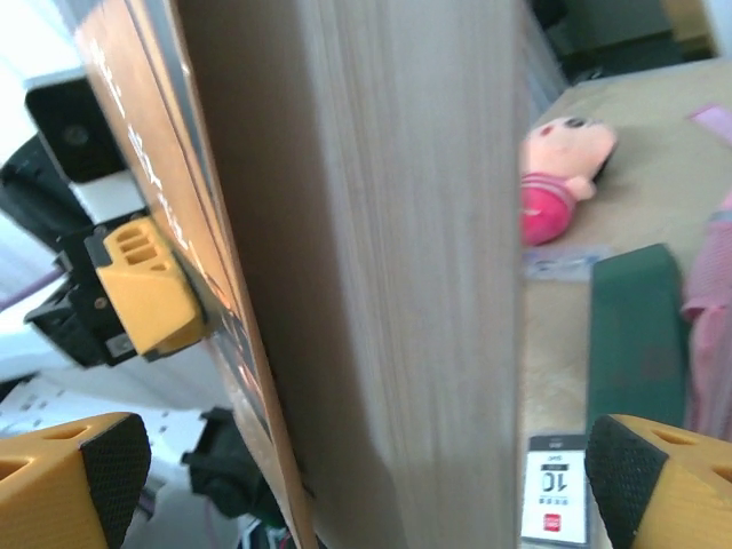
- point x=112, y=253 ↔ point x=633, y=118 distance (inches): 27
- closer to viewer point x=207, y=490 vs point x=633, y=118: point x=207, y=490
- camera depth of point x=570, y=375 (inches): 16
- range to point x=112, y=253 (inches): 6
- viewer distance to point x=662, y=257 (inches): 15
